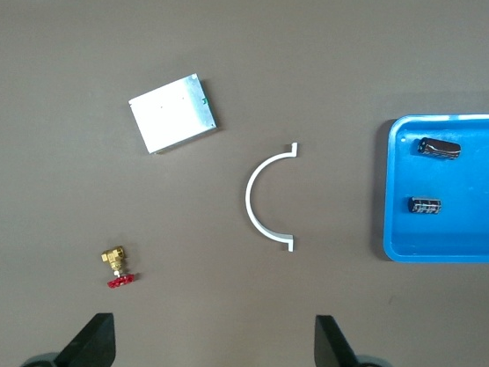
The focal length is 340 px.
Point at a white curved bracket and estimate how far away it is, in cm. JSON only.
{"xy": [280, 238], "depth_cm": 63.5}
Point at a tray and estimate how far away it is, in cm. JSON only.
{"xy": [464, 233], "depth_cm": 63.7}
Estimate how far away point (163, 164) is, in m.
0.651
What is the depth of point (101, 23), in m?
0.620
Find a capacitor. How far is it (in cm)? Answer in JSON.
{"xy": [429, 147], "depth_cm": 59.4}
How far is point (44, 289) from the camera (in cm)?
70.0
